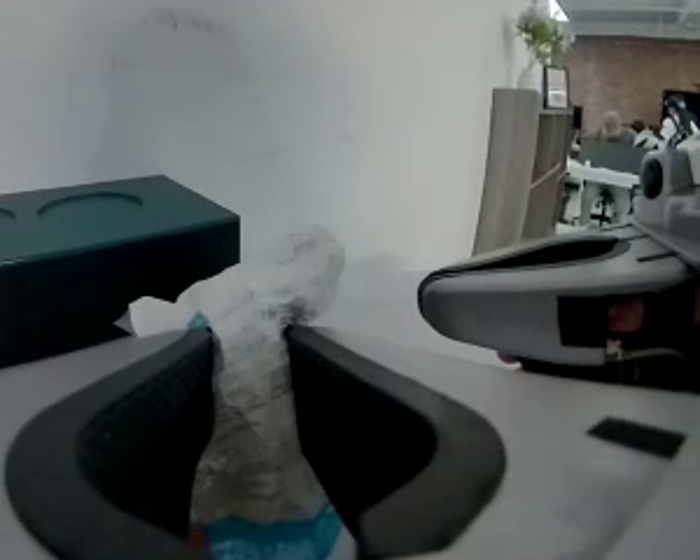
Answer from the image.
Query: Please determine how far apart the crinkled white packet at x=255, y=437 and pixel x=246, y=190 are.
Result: 34.2 centimetres
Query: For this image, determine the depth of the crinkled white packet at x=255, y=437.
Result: 10.8 centimetres
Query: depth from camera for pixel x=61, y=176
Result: 23.3 centimetres
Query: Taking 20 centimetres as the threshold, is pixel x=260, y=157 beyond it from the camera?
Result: yes
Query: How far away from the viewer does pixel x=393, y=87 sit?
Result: 55.1 centimetres
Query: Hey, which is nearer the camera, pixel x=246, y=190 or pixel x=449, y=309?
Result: pixel x=449, y=309
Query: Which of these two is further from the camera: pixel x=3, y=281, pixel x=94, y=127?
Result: pixel x=94, y=127
